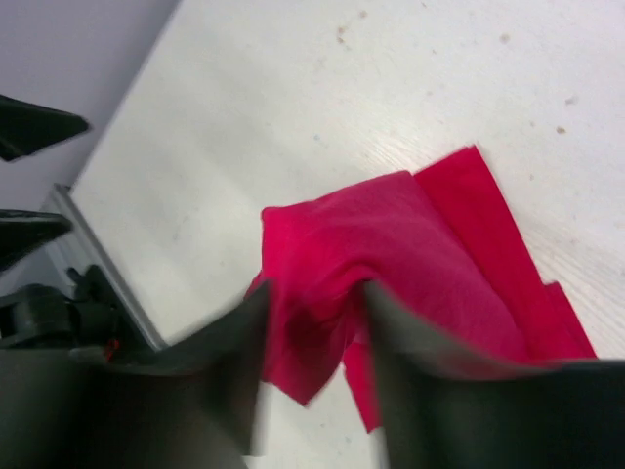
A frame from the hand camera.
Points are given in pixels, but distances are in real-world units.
The Euclidean distance from the point at [145, 21] to the point at [168, 234] measures 35 centimeters.
The distance between the camera and the point at [70, 62] comes out to 58 centimeters.
The distance from the point at [104, 57] to the point at [497, 279] is 66 centimeters.
The point at [348, 365] is at a depth of 40 centimeters.
Of the point at [312, 149] and the point at [104, 57], nearest the camera position is the point at [312, 149].
In the depth comparison of the point at [168, 234] and the point at [497, 279], the closer one is the point at [497, 279].
Judging by eye, the point at [145, 21] is 61 centimeters from the camera.
As the crow flies, the point at [312, 149] to the point at [348, 365] is 25 centimeters.
